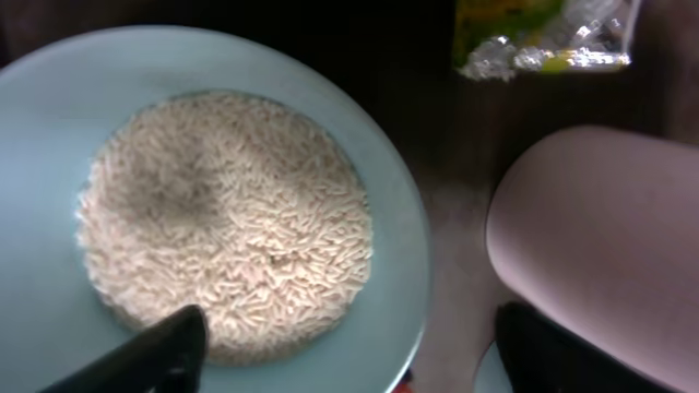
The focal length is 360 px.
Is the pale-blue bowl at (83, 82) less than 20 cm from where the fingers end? yep
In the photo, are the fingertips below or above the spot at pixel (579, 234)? below
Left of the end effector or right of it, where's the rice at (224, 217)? left
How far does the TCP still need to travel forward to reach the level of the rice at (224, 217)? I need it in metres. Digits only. 0.029
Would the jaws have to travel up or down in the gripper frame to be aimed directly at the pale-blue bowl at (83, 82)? up
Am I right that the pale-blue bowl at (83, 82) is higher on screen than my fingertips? yep
